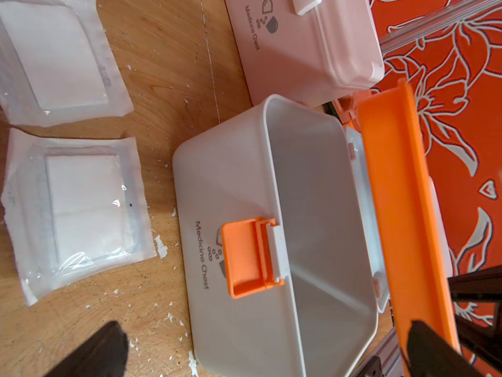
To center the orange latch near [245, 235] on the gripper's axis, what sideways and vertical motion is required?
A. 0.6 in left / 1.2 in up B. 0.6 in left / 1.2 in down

B. 0.6 in left / 1.2 in down

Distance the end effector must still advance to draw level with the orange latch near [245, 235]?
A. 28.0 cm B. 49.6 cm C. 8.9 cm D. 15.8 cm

C. 8.9 cm

